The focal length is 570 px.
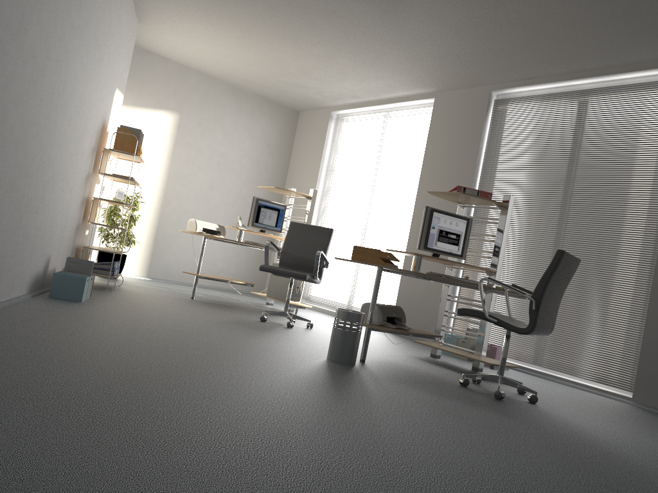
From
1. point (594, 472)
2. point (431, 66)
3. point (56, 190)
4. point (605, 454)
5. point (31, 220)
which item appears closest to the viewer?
point (594, 472)

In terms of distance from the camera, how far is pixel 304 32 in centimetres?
592

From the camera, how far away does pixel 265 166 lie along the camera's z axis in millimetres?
8837

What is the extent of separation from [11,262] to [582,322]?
15.4 feet

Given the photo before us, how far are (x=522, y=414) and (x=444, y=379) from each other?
0.82m

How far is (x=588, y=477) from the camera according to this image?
235 cm

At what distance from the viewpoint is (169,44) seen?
23.4 ft

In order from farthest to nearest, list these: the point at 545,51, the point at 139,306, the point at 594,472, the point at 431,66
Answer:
the point at 431,66 → the point at 545,51 → the point at 139,306 → the point at 594,472

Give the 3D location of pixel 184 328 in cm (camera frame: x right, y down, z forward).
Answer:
(-106, 60, 417)

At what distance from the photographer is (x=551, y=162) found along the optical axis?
18.9 feet

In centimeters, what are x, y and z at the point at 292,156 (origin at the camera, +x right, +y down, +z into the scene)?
(-58, -144, 909)

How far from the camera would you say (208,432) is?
2000 mm

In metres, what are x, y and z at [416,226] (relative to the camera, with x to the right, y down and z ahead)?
(1.06, -0.24, 6.87)

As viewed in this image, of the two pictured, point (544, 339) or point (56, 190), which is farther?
point (544, 339)

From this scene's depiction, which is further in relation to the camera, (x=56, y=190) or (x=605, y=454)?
(x=56, y=190)

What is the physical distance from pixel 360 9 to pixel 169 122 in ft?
11.9

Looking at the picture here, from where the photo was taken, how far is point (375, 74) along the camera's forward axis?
675 centimetres

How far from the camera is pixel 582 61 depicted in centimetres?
534

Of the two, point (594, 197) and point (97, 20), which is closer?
point (97, 20)

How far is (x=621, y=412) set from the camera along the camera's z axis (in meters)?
4.23

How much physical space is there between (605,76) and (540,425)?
12.3 feet

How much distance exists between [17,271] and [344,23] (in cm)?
365

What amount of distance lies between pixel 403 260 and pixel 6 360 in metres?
5.30
